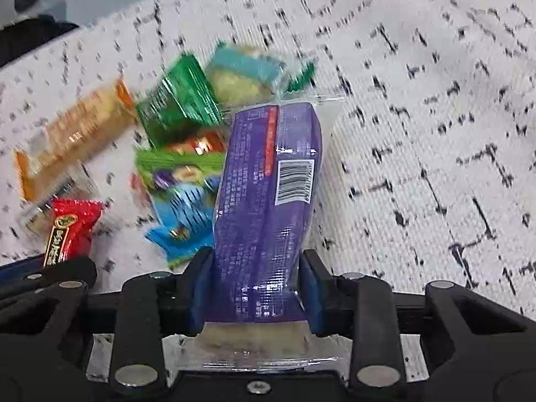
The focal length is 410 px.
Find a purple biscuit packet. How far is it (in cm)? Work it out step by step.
Location: (273, 158)
Opposite edges: (216, 207), (310, 217)
Size in pixels = √((310 - 216)² + (217 - 207)²) = 95 px
Physical size ≈ 3.5 cm
Depth = focal length × physical size / size in pixels = 410 × 3.5 / 95 = 15.1 cm
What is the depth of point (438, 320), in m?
0.074
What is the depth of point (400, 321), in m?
0.085
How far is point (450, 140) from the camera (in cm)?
20.3
